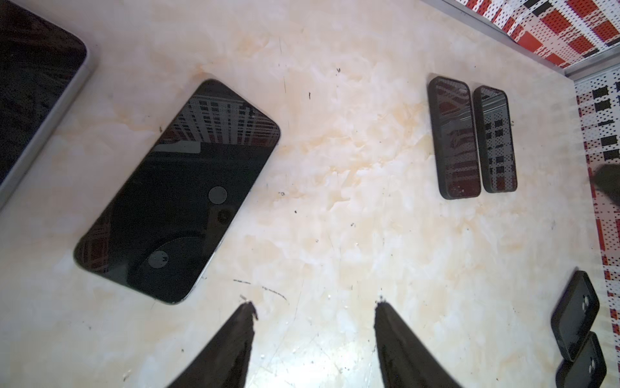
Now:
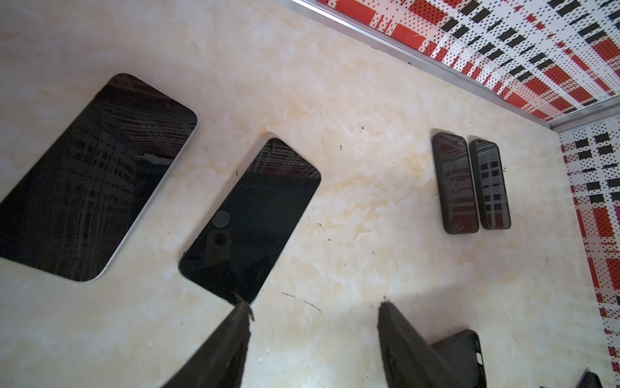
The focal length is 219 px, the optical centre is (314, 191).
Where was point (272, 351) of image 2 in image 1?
hidden
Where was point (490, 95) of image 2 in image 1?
[499, 35]
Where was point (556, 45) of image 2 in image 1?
out of view
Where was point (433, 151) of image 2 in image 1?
[429, 101]
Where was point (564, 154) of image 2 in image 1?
[578, 106]
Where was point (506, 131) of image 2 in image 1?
[517, 79]
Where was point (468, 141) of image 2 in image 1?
[472, 89]
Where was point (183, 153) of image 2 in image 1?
[75, 101]
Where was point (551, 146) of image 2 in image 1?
[565, 97]
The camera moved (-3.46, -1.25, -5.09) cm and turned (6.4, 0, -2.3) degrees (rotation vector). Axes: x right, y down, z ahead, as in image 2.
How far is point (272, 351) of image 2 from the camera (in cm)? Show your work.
In image 1: hidden, so can't triangulate
Depth: about 19.9 cm
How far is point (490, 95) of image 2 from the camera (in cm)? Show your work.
In image 1: (499, 35)
Lens distortion: small, but non-square pixels can throw off triangulation
Depth: about 49.8 cm
